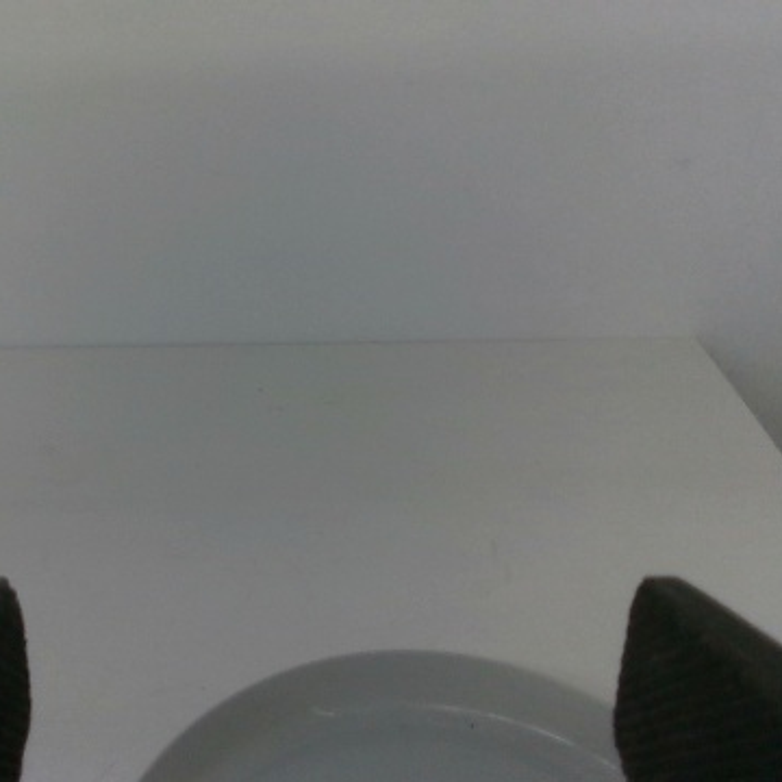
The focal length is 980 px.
What's the hand-relative offset to the grey bowl at [383, 728]?
Answer:
right 3.4 centimetres, down 15.5 centimetres, forward 18.2 centimetres
